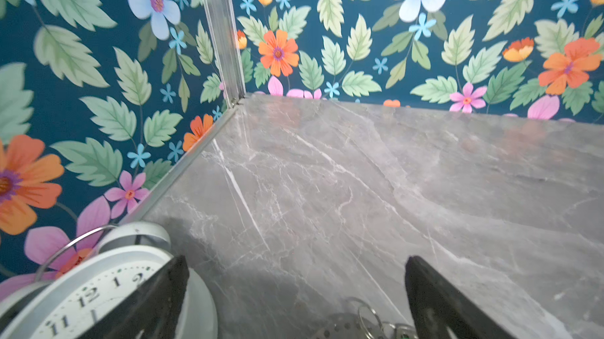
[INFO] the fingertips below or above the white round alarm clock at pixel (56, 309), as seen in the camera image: above
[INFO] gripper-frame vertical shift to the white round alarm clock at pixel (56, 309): down by 0.06 meters
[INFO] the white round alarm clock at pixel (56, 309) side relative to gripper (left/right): left
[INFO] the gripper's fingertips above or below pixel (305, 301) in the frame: above
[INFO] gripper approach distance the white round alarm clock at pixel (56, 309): 0.02 meters
